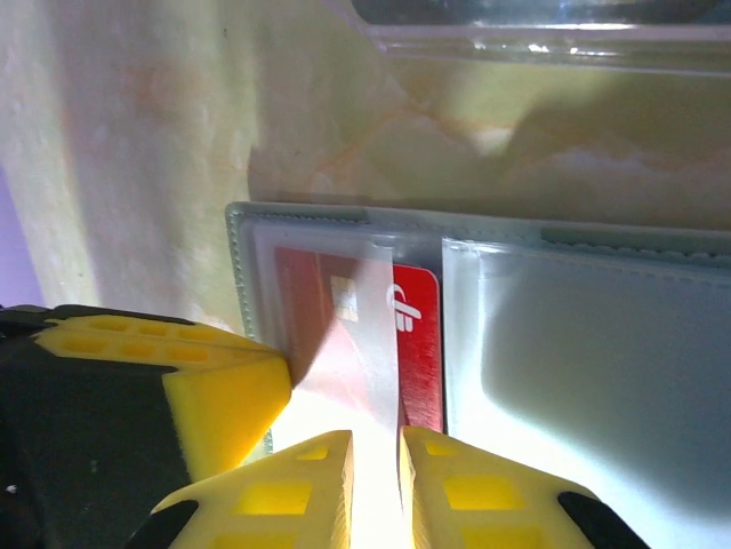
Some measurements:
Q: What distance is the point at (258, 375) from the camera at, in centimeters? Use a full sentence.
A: The camera sees the point at (258, 375) at a depth of 12.3 cm.
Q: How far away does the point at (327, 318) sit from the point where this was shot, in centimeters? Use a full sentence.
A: The range from the camera to the point at (327, 318) is 11.9 cm.
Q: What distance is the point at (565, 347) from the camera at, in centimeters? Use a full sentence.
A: Measured from the camera, the point at (565, 347) is 7.8 cm away.
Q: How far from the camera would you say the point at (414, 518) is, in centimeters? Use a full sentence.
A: The point at (414, 518) lies at roughly 7.3 cm from the camera.
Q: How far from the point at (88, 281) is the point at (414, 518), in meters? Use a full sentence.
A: The point at (414, 518) and the point at (88, 281) sit about 0.321 m from each other.
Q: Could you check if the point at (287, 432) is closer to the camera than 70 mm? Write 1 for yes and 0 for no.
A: 0
